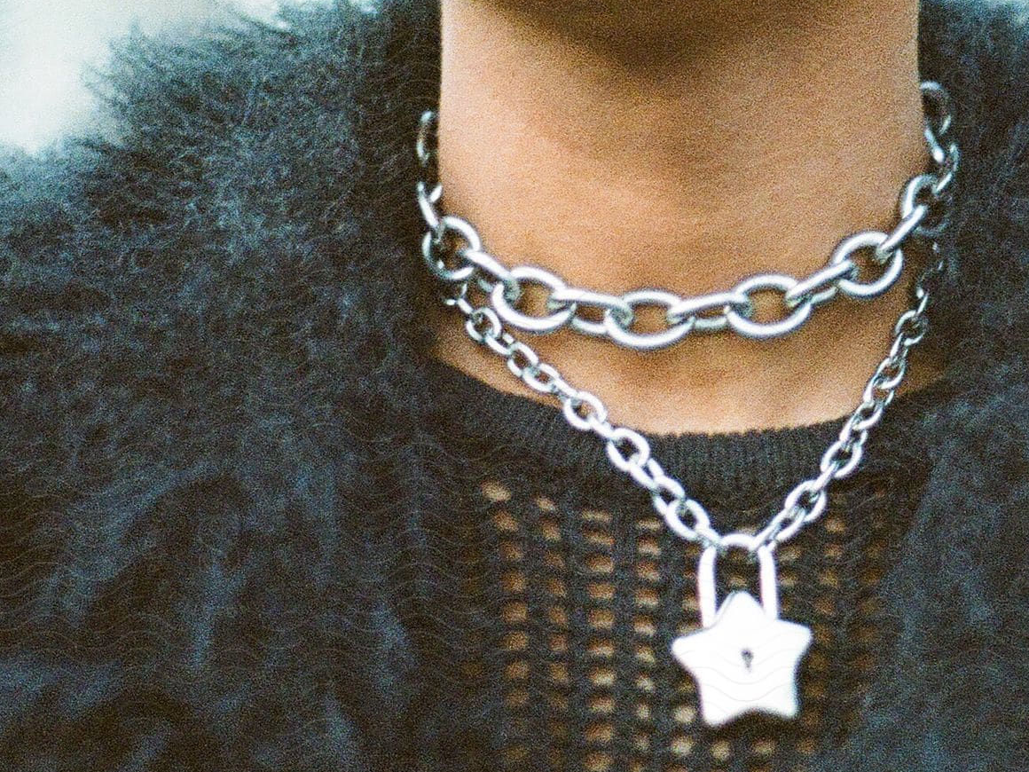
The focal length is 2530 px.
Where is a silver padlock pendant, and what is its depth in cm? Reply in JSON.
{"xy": [742, 642], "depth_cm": 60.7}
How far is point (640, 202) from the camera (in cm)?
63.6
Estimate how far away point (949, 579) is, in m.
0.598
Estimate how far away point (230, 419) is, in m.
0.593
